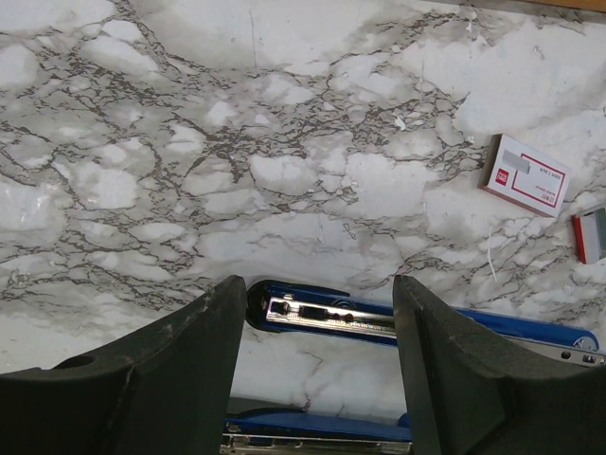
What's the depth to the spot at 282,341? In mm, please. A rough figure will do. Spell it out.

two hundred fifty millimetres

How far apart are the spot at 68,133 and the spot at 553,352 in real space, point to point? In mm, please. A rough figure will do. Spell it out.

three hundred twenty-seven millimetres

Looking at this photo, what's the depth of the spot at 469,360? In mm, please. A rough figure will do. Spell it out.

seventy millimetres

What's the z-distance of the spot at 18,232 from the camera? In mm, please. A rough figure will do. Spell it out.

two hundred fourteen millimetres

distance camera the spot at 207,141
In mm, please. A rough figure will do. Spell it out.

two hundred thirty-three millimetres

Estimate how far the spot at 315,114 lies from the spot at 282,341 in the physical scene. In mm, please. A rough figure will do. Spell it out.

one hundred thirty-nine millimetres

